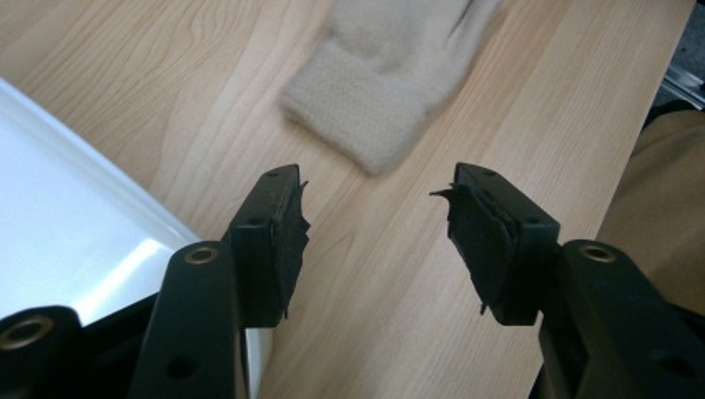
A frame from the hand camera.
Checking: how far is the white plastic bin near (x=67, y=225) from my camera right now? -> 188 mm.
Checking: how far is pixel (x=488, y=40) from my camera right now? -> 249 mm.
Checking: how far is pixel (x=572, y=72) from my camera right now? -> 249 mm.
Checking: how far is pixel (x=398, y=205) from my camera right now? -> 210 mm.
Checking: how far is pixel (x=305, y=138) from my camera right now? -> 216 mm.
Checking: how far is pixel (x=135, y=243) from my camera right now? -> 190 mm.
